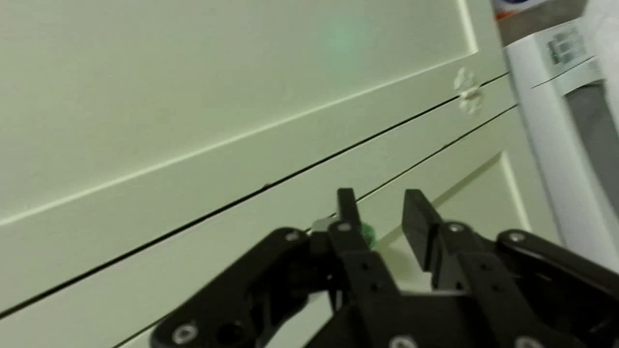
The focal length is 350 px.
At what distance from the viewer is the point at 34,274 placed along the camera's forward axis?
0.197 metres

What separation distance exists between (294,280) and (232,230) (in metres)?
0.157

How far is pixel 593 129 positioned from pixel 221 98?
65.0 cm

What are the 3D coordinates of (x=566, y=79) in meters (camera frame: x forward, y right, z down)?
(0.593, 0.425, -0.160)

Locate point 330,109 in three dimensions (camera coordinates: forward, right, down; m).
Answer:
(0.331, 0.018, -0.062)

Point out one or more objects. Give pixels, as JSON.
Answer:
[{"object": "knob", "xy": [368, 234]}]

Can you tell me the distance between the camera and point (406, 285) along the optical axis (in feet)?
1.270

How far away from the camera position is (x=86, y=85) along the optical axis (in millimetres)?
222

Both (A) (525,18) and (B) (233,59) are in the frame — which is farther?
(A) (525,18)

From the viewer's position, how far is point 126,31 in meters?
0.238

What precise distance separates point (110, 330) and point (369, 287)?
0.196 m

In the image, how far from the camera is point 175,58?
25.5 cm

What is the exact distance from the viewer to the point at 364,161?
34.9cm

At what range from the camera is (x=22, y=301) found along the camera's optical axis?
0.193 m

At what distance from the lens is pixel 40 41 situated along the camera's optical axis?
211 millimetres

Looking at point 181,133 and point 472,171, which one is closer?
point 181,133

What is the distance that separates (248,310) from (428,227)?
7.6cm

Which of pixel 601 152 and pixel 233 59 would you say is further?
pixel 601 152
